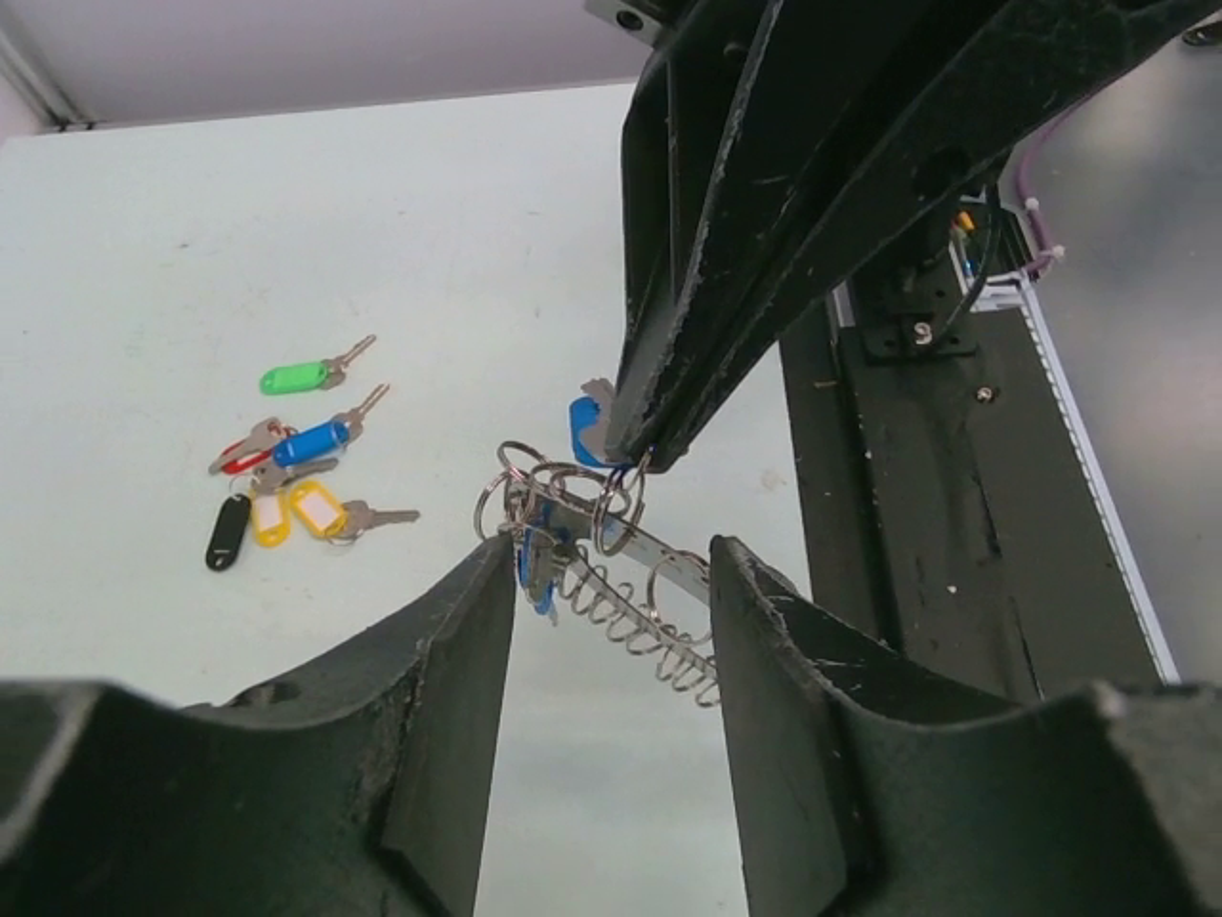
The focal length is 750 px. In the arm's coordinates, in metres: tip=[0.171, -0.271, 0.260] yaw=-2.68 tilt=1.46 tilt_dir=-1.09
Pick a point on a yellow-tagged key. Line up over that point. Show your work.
Yellow-tagged key: pixel (312, 501)
Going straight down, the gripper lands at: (672, 783)
Offset right in the image ≈ -0.214 m
Offset up in the image ≈ 0.163 m
Image right, in the arm's axes = (cos(yaw), sin(yaw)) = (cos(-2.68), sin(-2.68)) = (-0.895, -0.445)
Image up, in the arm's axes = (-sin(yaw), cos(yaw)) = (0.445, -0.895)
Move = offset right · image right + offset up · image up = -0.214 · (-0.895, -0.445) + 0.163 · (0.445, -0.895) = (0.264, -0.051) m
New position = tip + move = (0.171, -0.271) + (0.264, -0.051) = (0.435, -0.322) m
Length of the move = √(0.264² + (-0.051)²) = 0.269 m
Already lined up (within 0.02 m)? 0.269 ≥ 0.02, so no
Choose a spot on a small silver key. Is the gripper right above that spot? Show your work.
Small silver key: pixel (337, 367)
Going straight down, the gripper lands at: (672, 783)
Offset right in the image ≈ -0.219 m
Offset up in the image ≈ 0.269 m
Image right, in the arm's axes = (cos(yaw), sin(yaw)) = (cos(-2.68), sin(-2.68)) = (-0.895, -0.445)
Image up, in the arm's axes = (-sin(yaw), cos(yaw)) = (0.445, -0.895)
Move = offset right · image right + offset up · image up = -0.219 · (-0.895, -0.445) + 0.269 · (0.445, -0.895) = (0.316, -0.143) m
New position = tip + move = (0.171, -0.271) + (0.316, -0.143) = (0.487, -0.414) m
Length of the move = √(0.316² + (-0.143)²) = 0.347 m
Lined up (within 0.02 m)? 0.347 ≥ 0.02, so no
